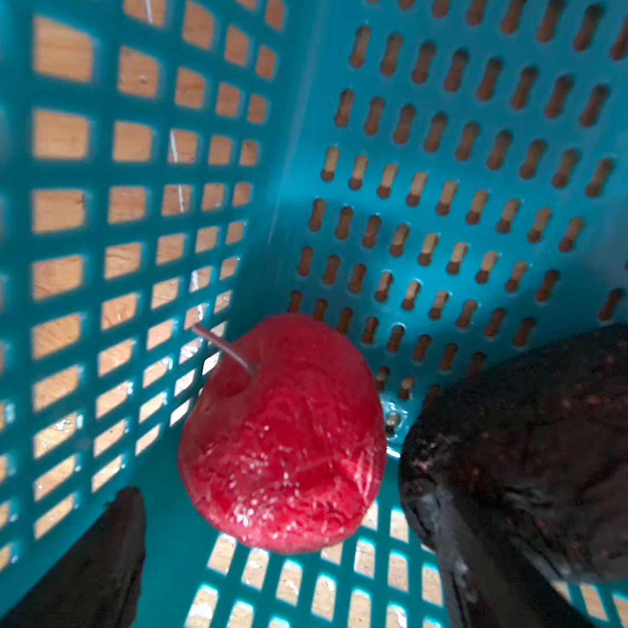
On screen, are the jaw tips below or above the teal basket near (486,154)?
Below.

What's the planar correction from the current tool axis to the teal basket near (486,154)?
Right: 2.3 inches and up: 2.7 inches.

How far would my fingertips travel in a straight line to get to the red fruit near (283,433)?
Around 0.7 inches.

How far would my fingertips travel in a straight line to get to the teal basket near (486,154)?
Around 4.1 inches.

